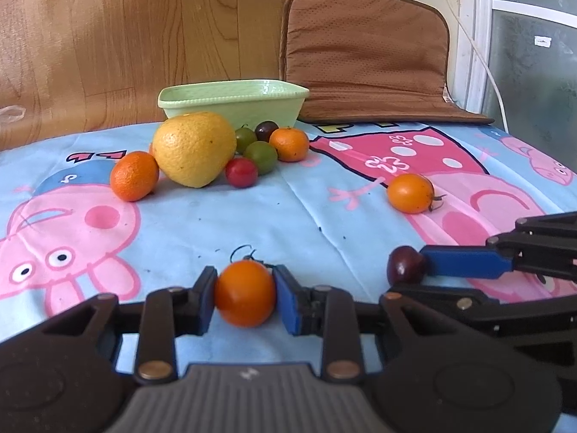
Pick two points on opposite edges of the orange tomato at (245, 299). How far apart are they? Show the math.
Real span ≈ 3.2 cm
Edges: (245, 259), (245, 328)
Apparent span = 328 - 259 = 69 px
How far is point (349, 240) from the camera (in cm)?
19.4
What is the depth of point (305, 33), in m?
0.469
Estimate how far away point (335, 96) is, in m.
0.512
